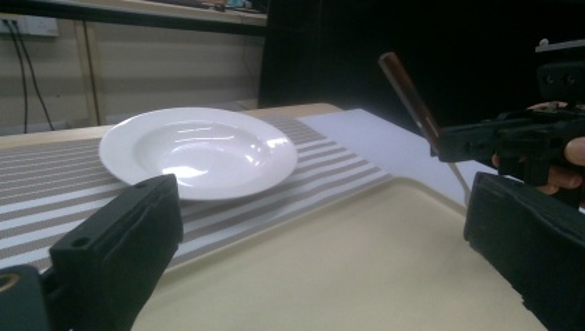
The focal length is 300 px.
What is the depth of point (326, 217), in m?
0.317
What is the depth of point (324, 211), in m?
0.316
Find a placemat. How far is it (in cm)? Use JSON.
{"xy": [57, 184], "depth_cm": 29.1}
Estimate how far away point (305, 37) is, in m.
1.399
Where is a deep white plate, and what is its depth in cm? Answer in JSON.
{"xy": [228, 155], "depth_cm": 39.1}
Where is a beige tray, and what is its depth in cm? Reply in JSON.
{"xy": [370, 265], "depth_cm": 27.0}
